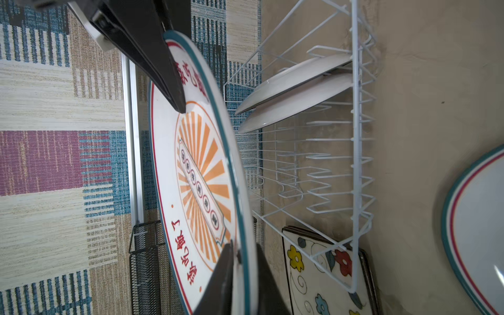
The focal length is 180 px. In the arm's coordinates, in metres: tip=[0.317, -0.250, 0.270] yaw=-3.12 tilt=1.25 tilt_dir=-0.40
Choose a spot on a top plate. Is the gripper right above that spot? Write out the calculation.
Top plate: pixel (307, 70)
Going straight down, the gripper lands at: (474, 198)
Error right in the image: about -0.081 m
Error up in the image: about 0.131 m
Image right, in the arm's axes = (cos(yaw), sin(yaw)) = (cos(-3.12), sin(-3.12)) = (-1.000, -0.022)
Image up, in the arm's axes = (-sin(yaw), cos(yaw)) = (0.022, -1.000)
Move = error right * image right + error up * image up = -0.081 * (-1.000, -0.022) + 0.131 * (0.022, -1.000) = (0.084, -0.129) m
Goal = tip + move = (0.317, -0.250) + (0.084, -0.129) = (0.401, -0.379) m
Distance to move = sqrt(0.084^2 + (-0.129)^2) = 0.154 m
Lined up (within 0.02 m)? 0.154 >= 0.02, so no
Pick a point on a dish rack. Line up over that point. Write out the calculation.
Dish rack: pixel (286, 150)
Going straight down, the gripper lands at: (474, 198)
Error right in the image: about -0.314 m
Error up in the image: about 0.034 m
Image right, in the arm's axes = (cos(yaw), sin(yaw)) = (cos(-3.12), sin(-3.12)) = (-1.000, -0.022)
Image up, in the arm's axes = (-sin(yaw), cos(yaw)) = (0.022, -1.000)
Move = error right * image right + error up * image up = -0.314 * (-1.000, -0.022) + 0.034 * (0.022, -1.000) = (0.315, -0.027) m
Goal = tip + move = (0.317, -0.250) + (0.315, -0.027) = (0.632, -0.277) m
Distance to move = sqrt(0.315^2 + (-0.027)^2) = 0.316 m
Already lined up (within 0.02 m)? 0.316 >= 0.02, so no
